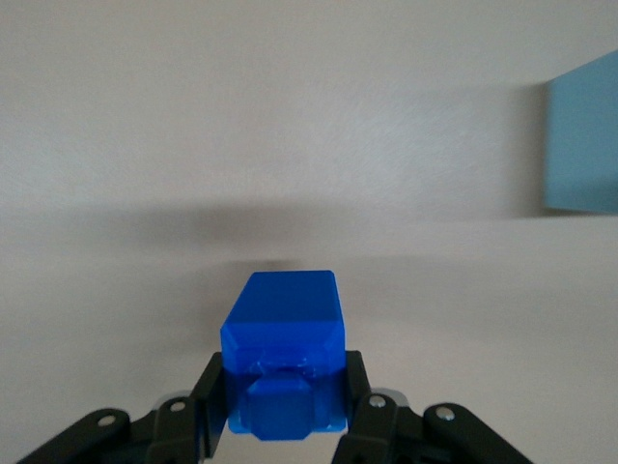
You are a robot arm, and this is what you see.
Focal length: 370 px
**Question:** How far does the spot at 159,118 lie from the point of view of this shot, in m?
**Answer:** 0.269 meters

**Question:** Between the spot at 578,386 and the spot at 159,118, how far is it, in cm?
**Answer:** 38.3 centimeters

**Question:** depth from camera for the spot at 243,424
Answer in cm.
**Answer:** 13.0 centimeters

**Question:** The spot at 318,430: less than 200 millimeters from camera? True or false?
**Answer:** True

